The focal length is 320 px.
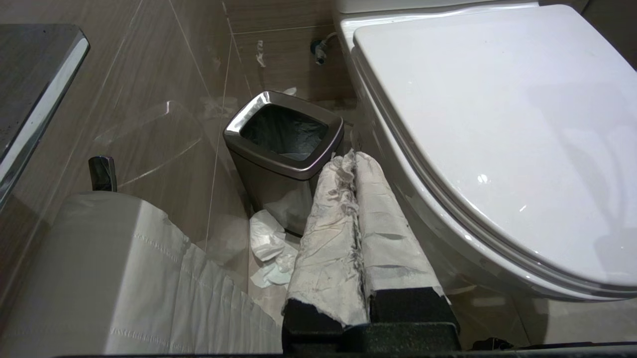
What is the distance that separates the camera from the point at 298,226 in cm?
81.6

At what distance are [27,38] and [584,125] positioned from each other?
0.58 meters

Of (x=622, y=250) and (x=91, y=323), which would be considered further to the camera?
(x=622, y=250)

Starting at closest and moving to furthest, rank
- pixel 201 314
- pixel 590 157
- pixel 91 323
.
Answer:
pixel 91 323, pixel 201 314, pixel 590 157

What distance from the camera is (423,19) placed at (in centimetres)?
59.5

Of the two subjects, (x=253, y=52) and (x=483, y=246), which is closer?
(x=483, y=246)

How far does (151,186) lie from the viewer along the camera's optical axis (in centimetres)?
40.6

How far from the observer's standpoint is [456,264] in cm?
44.5

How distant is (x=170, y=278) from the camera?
232mm

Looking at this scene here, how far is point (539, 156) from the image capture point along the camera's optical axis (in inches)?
16.02

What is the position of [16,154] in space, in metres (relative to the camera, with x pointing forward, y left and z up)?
(0.110, 0.103, 0.010)

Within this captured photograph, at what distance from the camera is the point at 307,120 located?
0.74 metres

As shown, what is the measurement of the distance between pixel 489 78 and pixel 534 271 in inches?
11.74

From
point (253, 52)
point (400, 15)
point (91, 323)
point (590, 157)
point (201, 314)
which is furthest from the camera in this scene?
point (253, 52)

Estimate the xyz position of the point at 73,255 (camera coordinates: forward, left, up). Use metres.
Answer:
(0.180, 0.136, -0.040)

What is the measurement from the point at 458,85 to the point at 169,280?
18.49 inches

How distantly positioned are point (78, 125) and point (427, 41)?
0.53 meters

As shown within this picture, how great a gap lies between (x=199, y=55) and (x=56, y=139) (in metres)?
0.48

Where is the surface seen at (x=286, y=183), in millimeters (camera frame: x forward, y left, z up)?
(678, 63, 3)

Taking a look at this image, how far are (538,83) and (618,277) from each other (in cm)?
29.8

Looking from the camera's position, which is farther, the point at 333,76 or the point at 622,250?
the point at 333,76

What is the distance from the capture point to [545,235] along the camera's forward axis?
1.158 feet

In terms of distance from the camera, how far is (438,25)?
0.58 metres
